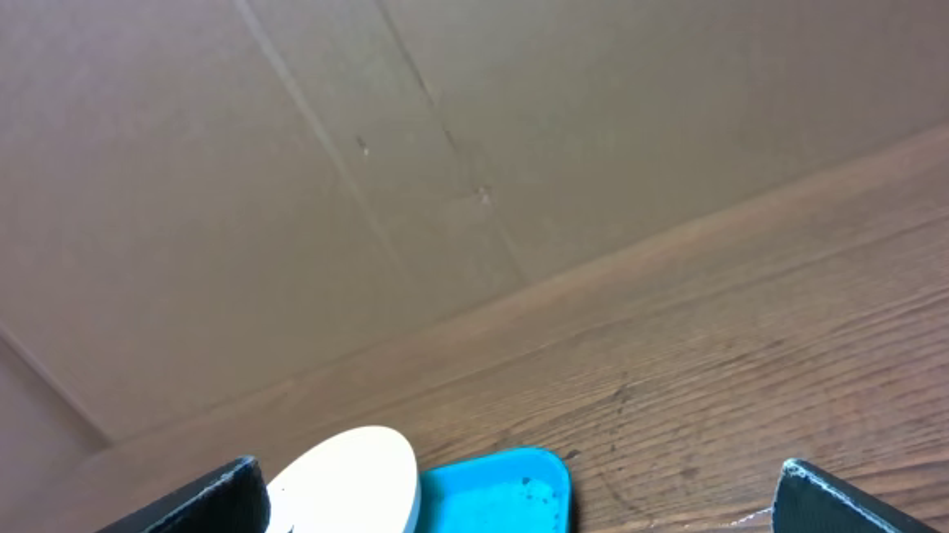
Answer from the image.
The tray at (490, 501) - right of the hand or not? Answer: No
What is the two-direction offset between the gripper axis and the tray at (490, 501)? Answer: 0.020 metres to the left / 0.211 metres down
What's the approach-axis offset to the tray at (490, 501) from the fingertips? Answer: 0.200 metres
